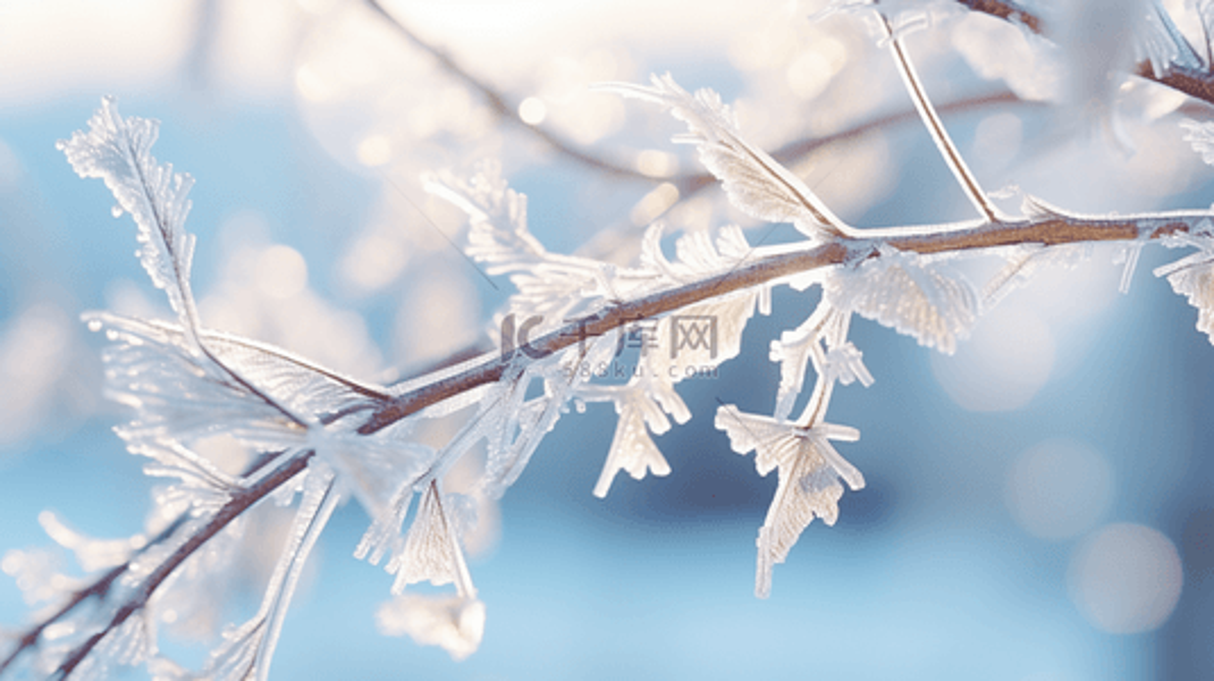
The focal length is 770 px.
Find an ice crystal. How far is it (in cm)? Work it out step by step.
Pixel: (738, 160)
Edge pixels: (611, 85), (829, 237)
Size in pixels = √((829 − 611)² + (237 − 85)²) = 266 px
Physical size ≈ 3.4 cm
Depth = focal length × physical size ÷ size in pixels = 770 × 3.4 ÷ 266 = 9.8 cm
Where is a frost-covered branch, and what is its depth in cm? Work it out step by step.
Pixel: (802, 264)
Edge pixels: (359, 427), (1203, 216)
Size in pixels = √((1203 − 359)² + (427 − 216)²) = 870 px
Physical size ≈ 10.8 cm
Depth = focal length × physical size ÷ size in pixels = 770 × 10.8 ÷ 870 = 9.6 cm
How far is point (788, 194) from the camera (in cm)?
9.8
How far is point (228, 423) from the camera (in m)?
0.076
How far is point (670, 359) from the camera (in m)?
0.106
